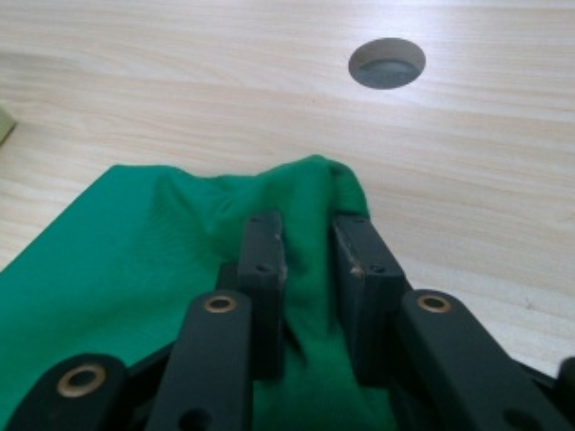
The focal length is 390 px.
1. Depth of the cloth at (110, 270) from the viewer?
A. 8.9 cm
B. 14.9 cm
B.
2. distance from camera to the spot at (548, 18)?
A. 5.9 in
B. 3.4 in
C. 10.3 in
C.
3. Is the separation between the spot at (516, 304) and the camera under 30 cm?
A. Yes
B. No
A.
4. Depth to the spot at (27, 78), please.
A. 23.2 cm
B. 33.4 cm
B.
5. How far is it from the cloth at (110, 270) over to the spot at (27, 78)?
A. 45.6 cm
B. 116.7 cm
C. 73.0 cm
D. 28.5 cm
D.
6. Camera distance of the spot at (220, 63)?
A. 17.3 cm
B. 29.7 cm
B.
